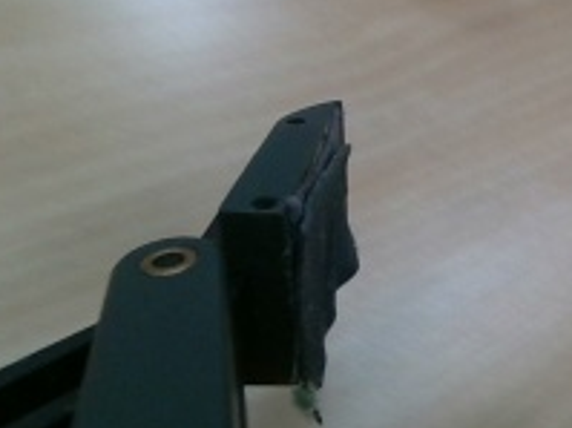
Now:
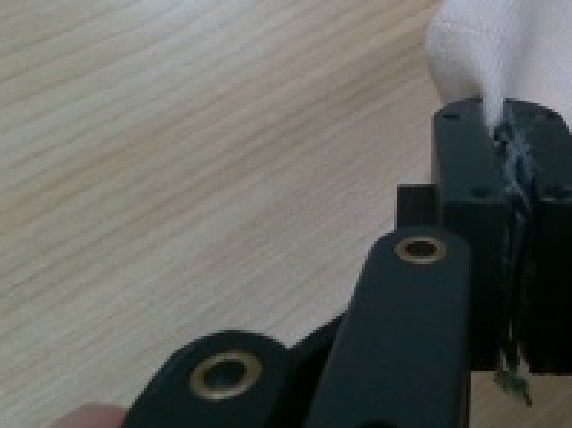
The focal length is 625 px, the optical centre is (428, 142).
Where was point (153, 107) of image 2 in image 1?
[370, 154]
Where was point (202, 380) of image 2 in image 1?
on the gripper
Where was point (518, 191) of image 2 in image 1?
on the gripper
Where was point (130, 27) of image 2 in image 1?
[337, 65]
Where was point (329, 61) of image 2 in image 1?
[539, 138]
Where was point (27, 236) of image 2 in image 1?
hidden
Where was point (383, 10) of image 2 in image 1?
out of view
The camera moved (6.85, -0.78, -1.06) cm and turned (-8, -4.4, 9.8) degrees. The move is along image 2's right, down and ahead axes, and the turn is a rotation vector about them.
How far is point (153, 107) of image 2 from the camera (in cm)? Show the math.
Same point in image 1: (370, 154)
Lens distortion: small
With the camera's turn undone = (370, 154) rotated by (8, 4.4, -9.8) degrees = (413, 73)
Parallax in x = 413 − 153 = 260 px
Pixels from centre = 413 − 428 = -15 px
Depth = (focal length × move right − pixels from centre × move ahead) / parallax = (625 × 6.85 − (-15) × (-1.06)) / 260 = (4281.25 − 15.9) / 260 = 4265.35 / 260 = 16.4 cm
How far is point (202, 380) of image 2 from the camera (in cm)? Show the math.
Same point in image 1: it moves with the camera, so can't triangulate
Estimated depth ≈ 5.8 cm
